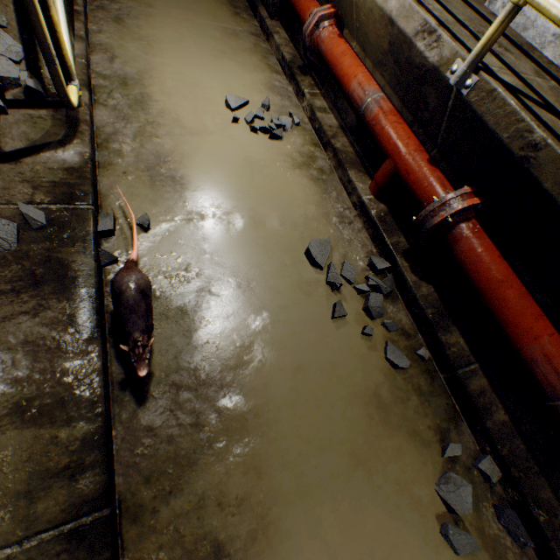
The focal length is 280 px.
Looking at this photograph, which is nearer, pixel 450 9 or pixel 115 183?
pixel 115 183

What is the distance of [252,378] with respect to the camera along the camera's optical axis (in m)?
1.32

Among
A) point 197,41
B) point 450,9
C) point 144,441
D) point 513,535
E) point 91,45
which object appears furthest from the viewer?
point 197,41

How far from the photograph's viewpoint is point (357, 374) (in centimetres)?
148

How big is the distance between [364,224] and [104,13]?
2.87 meters

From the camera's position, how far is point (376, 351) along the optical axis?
158 centimetres

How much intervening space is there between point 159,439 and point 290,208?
58.7 inches

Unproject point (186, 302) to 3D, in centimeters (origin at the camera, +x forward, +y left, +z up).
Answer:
(141, 47, -11)

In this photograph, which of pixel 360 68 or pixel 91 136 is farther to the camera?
pixel 360 68

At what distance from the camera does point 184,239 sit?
1573 mm

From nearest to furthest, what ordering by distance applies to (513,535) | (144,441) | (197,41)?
(144,441) → (513,535) → (197,41)

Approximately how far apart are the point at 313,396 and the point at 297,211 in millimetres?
1188

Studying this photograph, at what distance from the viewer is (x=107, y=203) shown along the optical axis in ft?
5.07

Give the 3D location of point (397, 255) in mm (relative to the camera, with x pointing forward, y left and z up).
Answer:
(1817, -764, 156)

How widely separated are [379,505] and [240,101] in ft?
9.11

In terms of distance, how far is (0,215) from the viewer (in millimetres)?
1206

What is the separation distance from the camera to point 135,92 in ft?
6.71

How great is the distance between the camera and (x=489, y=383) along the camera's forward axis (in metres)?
1.53

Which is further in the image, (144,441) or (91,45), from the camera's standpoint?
(91,45)

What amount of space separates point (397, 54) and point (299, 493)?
2.47 m

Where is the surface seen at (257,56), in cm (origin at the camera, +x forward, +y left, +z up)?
(282, 22, 225)

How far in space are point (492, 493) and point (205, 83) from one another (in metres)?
3.31

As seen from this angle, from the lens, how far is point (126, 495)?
3.30ft
